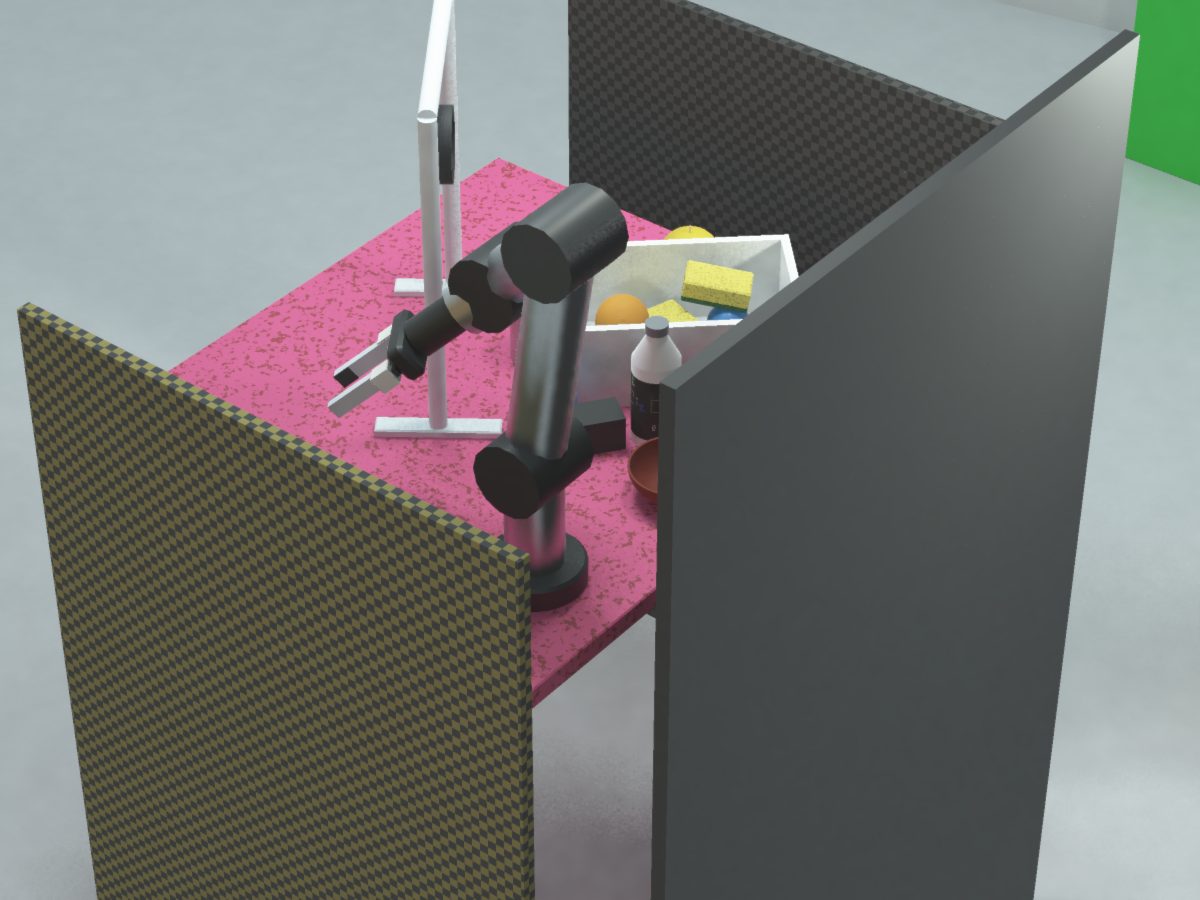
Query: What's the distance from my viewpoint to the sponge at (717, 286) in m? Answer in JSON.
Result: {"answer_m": 3.95}
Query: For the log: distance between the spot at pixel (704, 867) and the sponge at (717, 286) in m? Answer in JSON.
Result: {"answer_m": 0.82}
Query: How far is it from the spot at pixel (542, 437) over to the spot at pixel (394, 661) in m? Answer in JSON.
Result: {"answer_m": 0.33}
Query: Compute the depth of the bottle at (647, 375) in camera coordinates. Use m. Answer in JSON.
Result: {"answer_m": 3.77}
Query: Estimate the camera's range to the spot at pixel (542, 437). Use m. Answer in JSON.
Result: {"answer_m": 3.46}
